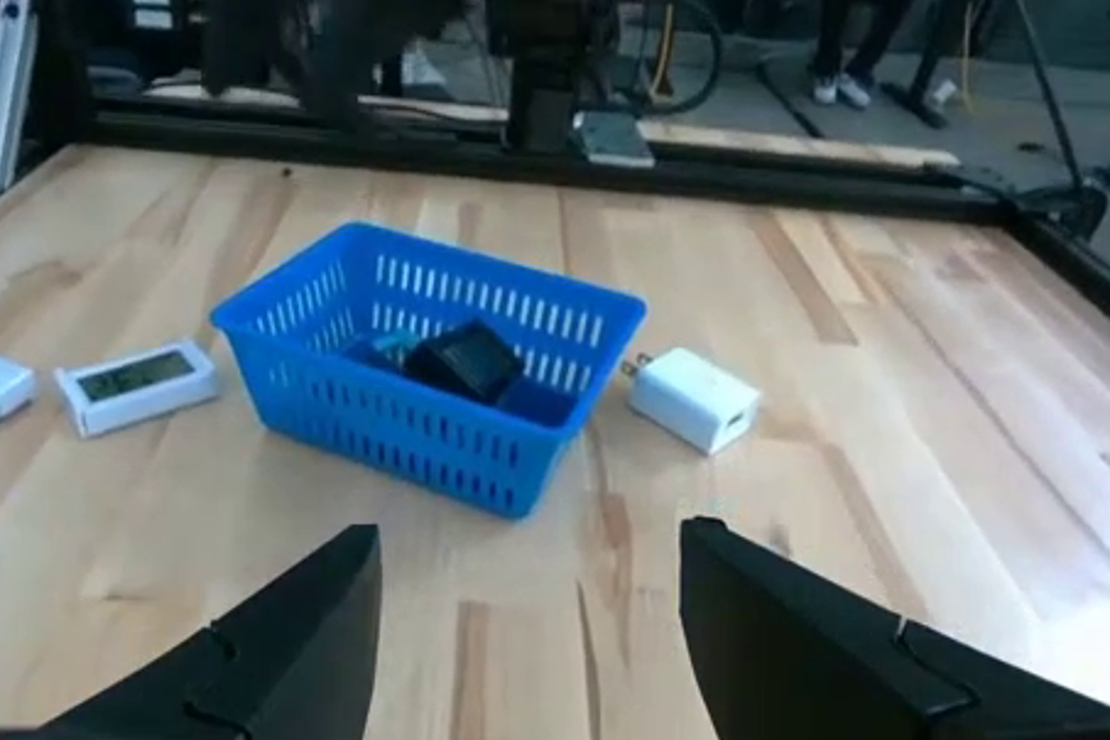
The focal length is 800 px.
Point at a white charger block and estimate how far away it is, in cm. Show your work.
Location: (694, 398)
Edge pixels: (637, 362), (744, 430)
Span in pixels = sqrt((744 - 637)^2 + (430 - 362)^2) = 127 px
True span: about 5.8 cm
Depth = focal length * true span / span in pixels = 800 * 5.8 / 127 = 36.5 cm
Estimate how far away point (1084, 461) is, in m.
0.381
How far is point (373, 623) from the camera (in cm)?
10.0
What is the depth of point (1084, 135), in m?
3.544
